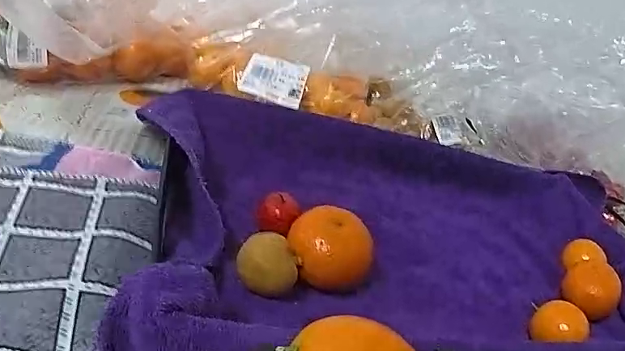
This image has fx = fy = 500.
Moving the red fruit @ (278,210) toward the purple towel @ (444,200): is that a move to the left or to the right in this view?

right

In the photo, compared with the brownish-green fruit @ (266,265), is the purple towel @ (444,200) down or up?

up

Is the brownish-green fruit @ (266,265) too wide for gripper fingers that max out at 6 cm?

no

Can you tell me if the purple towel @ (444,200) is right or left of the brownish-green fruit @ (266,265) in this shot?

right

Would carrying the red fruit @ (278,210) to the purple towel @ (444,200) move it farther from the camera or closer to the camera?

farther

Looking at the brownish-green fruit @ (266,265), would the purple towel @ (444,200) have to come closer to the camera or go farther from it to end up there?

closer

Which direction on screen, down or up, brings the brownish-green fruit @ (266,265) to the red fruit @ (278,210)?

up

